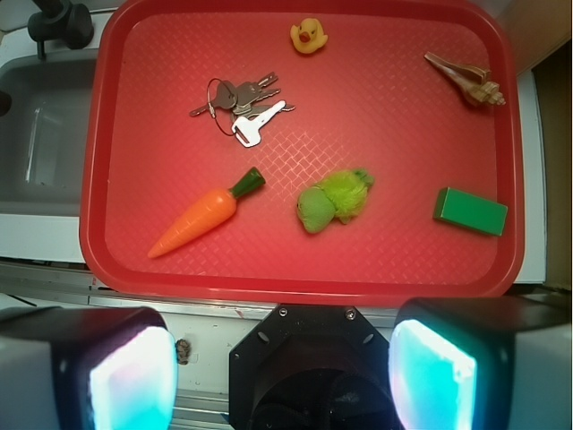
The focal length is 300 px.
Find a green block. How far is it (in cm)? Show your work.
Position in the image: (471, 210)
Opposite edges: (437, 201), (505, 222)
Span in the image = sqrt((505 - 437)**2 + (222 - 201)**2) = 71 px
Real span ~ 6.5 cm
Distance = focal length * real span / span in the image = 300 * 6.5 / 71 = 27.5 cm
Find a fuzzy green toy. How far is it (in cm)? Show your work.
Position in the image: (333, 198)
Opposite edges: (301, 221), (373, 178)
Span in the image = sqrt((373 - 301)**2 + (221 - 178)**2) = 84 px
Real span ~ 7.6 cm
Distance = focal length * real span / span in the image = 300 * 7.6 / 84 = 27.1 cm
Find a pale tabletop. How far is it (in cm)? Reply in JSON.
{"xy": [208, 333], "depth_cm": 27.0}
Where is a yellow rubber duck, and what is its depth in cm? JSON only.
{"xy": [310, 37], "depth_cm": 26.6}
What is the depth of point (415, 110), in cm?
27.7
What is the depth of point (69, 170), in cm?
30.5
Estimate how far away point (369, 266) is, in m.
0.267
